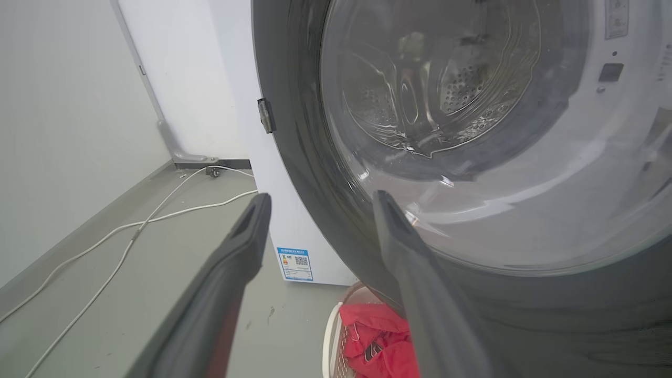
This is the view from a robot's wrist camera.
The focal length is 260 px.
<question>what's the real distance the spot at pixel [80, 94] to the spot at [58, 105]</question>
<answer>Roughly 77 mm</answer>
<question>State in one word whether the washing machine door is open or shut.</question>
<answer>Open</answer>
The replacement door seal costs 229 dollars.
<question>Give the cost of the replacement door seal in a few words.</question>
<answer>229 dollars</answer>
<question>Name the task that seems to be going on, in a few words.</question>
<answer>Doing laundry</answer>
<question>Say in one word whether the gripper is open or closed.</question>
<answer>Open</answer>
